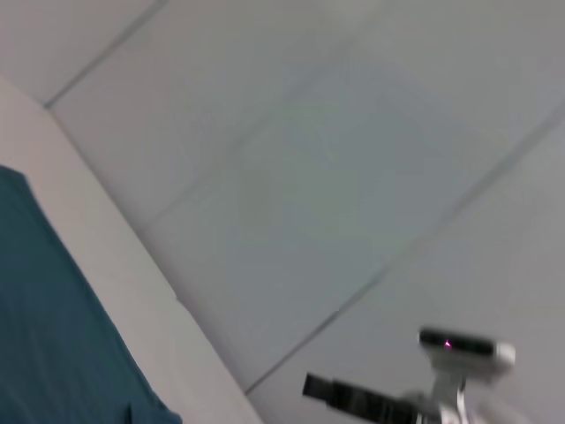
Can you see whether the spot at pixel (27, 211) or the spot at pixel (481, 99) is farther from the camera? Answer: the spot at pixel (481, 99)
Who's closer to the camera, the spot at pixel (481, 227) or the spot at pixel (183, 202)? Answer: the spot at pixel (481, 227)
What depth does the camera see the spot at pixel (492, 329) at? Use inches. Answer: ~34.3 inches
Looking at this photo, what's the depth of the spot at pixel (346, 189)? Use inches. Answer: ~39.7 inches
How far does the camera sit from the spot at pixel (261, 345)? Use inches. Answer: ~38.0 inches
